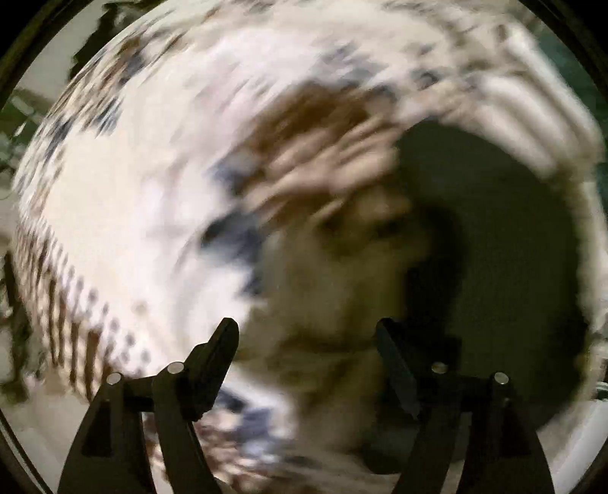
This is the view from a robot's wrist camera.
The range from the camera to the spot at x=312, y=121 is 196 millimetres.
The distance between the camera and the spot at x=167, y=131 comes out to 214 millimetres.
The range from the camera to the spot at x=238, y=257 is 193 millimetres.
From the spot at x=198, y=318 to the spot at x=238, y=257 it is 67 millimetres.
Taking depth into account, the spot at x=184, y=320 and the spot at x=281, y=342 are 91 millimetres apart.
The camera sees the spot at x=184, y=320 at a depth of 183 millimetres.
